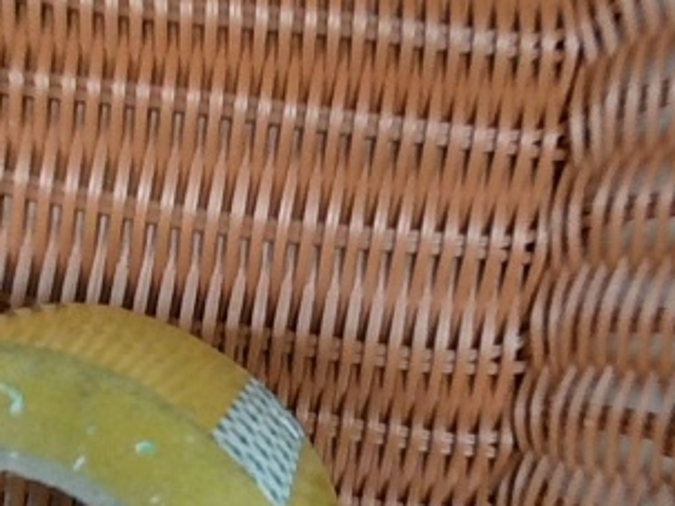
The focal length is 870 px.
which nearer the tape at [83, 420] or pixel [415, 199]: The tape at [83, 420].
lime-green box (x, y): Not found.
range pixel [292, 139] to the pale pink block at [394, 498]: Not found.
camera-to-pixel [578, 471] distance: 176 millimetres.
